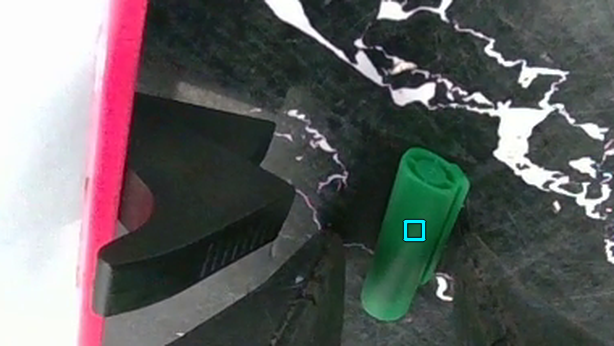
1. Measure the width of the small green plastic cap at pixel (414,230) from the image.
The width across the small green plastic cap at pixel (414,230) works out to 1.3 cm.
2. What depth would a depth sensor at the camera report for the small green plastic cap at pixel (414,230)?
The small green plastic cap at pixel (414,230) has a depth from the camera of 13.0 cm.
